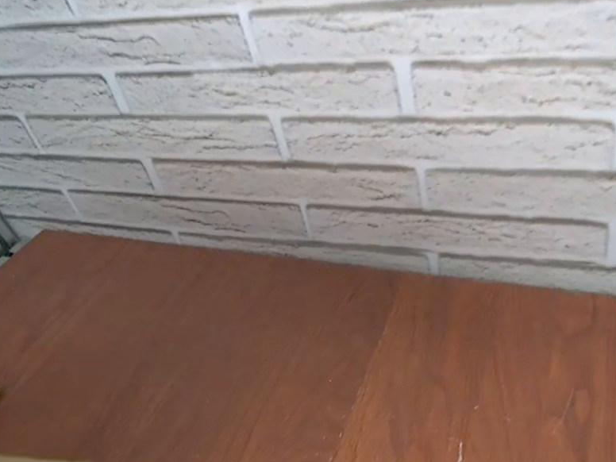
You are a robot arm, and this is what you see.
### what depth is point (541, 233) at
43.3 cm

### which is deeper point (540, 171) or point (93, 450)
point (93, 450)

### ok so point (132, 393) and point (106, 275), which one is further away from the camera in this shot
point (106, 275)

